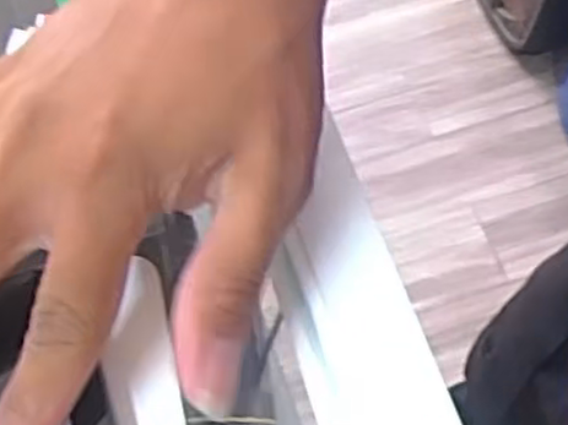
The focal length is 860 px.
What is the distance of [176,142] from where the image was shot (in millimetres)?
229

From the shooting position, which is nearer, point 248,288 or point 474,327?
point 248,288

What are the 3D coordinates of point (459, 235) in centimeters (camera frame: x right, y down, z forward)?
(29.4, 3.9, 143.8)

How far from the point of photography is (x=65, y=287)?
8.91 inches

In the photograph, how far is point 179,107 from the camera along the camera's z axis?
22.9cm

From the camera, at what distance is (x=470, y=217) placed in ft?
4.759

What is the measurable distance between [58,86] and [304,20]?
71 millimetres

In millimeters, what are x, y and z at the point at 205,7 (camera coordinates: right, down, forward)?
(-21, -56, 239)

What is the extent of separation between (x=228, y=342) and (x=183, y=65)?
7.5 cm

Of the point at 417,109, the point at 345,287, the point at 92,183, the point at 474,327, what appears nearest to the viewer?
the point at 92,183

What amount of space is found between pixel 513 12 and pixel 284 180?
1.409m

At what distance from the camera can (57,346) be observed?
0.227m

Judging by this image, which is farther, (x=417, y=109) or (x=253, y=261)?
(x=417, y=109)

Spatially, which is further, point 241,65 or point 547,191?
point 547,191

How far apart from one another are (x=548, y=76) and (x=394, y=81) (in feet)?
0.927

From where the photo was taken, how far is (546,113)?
5.053ft

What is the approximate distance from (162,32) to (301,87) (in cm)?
4.1

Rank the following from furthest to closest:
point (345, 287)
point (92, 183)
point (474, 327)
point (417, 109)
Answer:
point (417, 109) → point (474, 327) → point (345, 287) → point (92, 183)

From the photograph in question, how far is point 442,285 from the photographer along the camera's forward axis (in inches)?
55.27

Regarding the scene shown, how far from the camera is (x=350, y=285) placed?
0.879ft

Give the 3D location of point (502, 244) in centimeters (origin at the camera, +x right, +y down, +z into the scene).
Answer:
(36.4, 5.3, 143.1)

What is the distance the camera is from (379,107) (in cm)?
155.3

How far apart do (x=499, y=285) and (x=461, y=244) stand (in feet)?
0.304
